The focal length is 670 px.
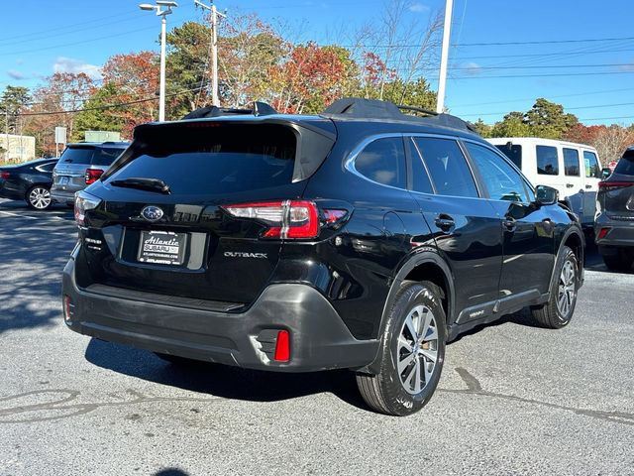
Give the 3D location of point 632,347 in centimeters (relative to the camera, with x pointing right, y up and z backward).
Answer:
(279, -97, -594)

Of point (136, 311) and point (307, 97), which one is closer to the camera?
point (136, 311)

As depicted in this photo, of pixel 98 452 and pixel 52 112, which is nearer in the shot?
pixel 98 452

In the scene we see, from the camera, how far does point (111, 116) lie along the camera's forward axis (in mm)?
67438

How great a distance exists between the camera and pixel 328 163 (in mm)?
3740

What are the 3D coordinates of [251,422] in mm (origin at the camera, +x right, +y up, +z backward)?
(-391, -1096, -3988)

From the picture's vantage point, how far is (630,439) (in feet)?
12.6

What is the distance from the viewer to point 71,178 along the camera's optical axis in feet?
53.5

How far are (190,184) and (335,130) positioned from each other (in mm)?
898

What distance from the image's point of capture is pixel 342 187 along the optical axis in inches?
145

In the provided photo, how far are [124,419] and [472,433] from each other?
2036 millimetres

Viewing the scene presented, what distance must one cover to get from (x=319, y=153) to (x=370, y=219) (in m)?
0.47

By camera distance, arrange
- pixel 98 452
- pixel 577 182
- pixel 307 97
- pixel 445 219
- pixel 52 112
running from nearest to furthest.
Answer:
pixel 98 452 → pixel 445 219 → pixel 577 182 → pixel 307 97 → pixel 52 112

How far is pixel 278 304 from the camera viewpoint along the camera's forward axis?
3.39m

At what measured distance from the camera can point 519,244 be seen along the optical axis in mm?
5484

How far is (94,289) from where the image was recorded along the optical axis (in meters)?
4.01

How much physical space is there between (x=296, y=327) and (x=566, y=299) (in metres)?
4.14

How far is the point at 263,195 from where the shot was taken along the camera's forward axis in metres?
3.52

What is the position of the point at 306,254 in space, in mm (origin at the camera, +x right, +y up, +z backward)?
(-53, -83, -3422)

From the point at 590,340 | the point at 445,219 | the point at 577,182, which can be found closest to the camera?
the point at 445,219

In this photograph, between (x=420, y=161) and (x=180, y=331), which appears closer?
(x=180, y=331)

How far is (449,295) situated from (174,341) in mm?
1878

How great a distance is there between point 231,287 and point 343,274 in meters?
0.59
